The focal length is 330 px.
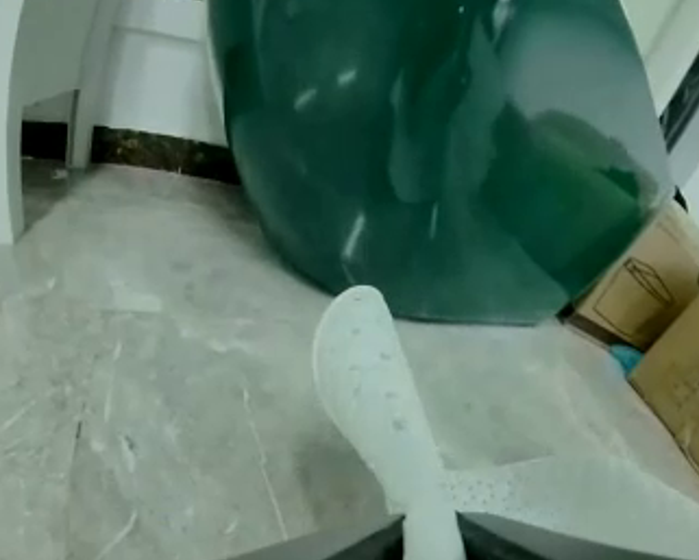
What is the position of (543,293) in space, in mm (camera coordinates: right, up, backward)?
(448, -15, -687)

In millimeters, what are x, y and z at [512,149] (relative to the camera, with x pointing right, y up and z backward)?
(203, 181, -399)

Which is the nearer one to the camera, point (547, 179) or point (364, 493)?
point (364, 493)

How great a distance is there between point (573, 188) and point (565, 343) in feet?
1.81

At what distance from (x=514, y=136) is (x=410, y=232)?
19.2 cm

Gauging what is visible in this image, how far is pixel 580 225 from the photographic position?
1.795 ft

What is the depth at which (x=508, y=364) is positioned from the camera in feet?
1.94

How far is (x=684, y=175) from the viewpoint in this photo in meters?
1.49

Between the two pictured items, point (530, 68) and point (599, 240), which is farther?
point (599, 240)

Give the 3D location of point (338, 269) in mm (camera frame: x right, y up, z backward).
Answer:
(-18, 18, -545)

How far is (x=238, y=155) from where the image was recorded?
513mm

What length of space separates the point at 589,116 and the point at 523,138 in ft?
0.38

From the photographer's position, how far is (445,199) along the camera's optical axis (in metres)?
0.44

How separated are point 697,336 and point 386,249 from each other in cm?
90.8

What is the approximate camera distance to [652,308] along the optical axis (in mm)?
838

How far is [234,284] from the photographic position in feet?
1.75

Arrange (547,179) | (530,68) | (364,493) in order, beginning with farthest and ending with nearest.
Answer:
(547,179)
(530,68)
(364,493)

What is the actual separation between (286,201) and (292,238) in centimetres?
6.5

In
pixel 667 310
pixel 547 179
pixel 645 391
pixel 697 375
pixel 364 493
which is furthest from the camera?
pixel 667 310

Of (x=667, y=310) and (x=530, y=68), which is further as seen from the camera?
(x=667, y=310)

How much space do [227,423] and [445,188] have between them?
1.258ft

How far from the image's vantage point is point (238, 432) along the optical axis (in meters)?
0.31

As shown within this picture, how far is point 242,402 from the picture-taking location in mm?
345
